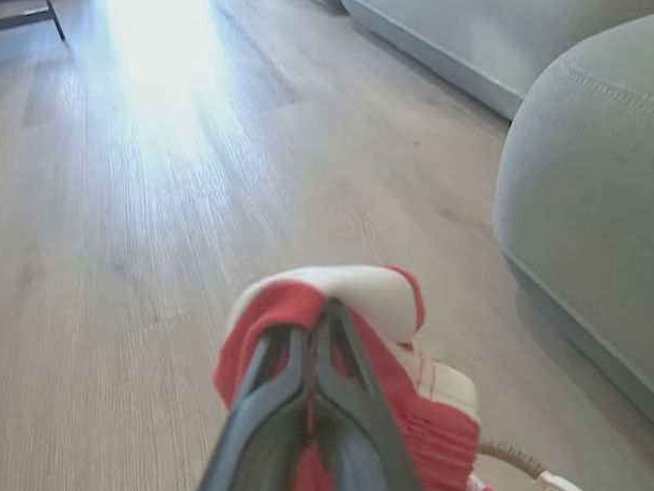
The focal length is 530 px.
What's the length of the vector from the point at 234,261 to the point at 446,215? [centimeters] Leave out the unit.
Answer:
35.3
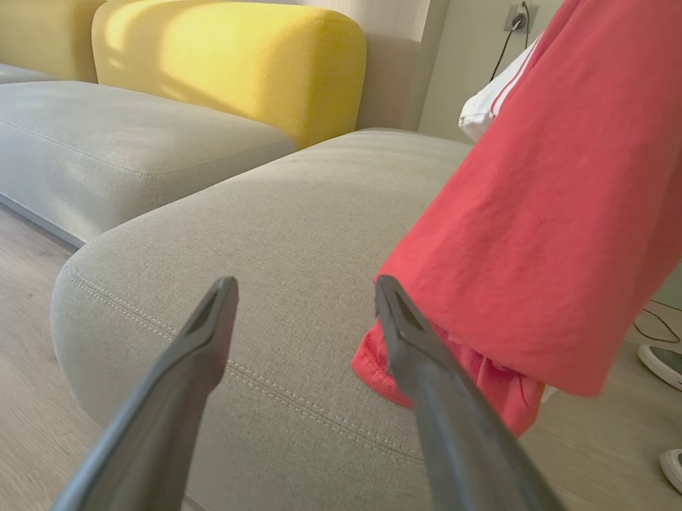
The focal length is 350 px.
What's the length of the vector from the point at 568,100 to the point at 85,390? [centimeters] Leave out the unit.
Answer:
53.7
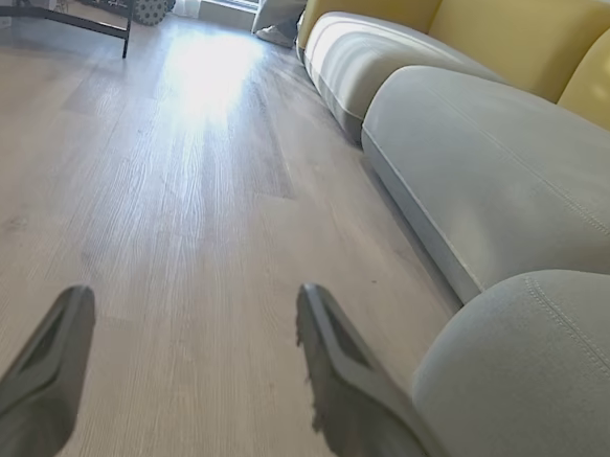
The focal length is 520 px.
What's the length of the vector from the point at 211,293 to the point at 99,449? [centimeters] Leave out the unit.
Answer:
38.6
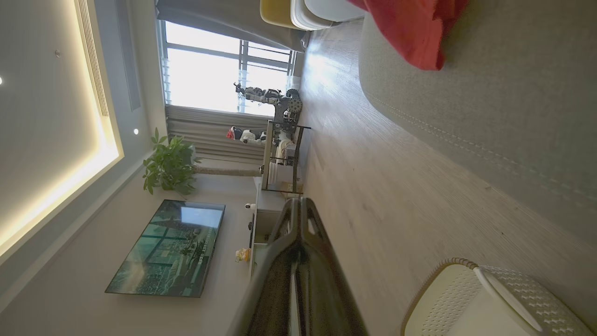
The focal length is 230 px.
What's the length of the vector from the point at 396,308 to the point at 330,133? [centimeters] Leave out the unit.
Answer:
120.0
